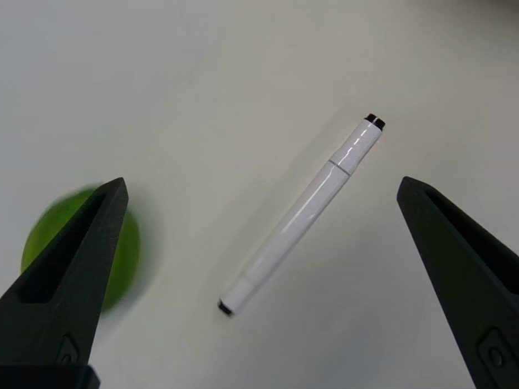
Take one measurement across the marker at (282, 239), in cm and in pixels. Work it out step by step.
Actual span ≈ 16.0 cm
Opposite edges: (225, 312), (378, 118)
Span in the image = √((378 − 225)² + (312 − 118)²) = 247 px
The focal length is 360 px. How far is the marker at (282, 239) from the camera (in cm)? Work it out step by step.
Distance = focal length × actual span ÷ span in the image = 360 × 16.0 ÷ 247 = 23.3 cm
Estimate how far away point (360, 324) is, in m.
0.227
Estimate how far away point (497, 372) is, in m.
0.075
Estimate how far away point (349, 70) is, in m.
0.225
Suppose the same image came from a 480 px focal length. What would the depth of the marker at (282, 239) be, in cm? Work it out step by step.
Distance = focal length × actual span ÷ span in the image = 480 × 16.0 ÷ 247 = 31.1 cm
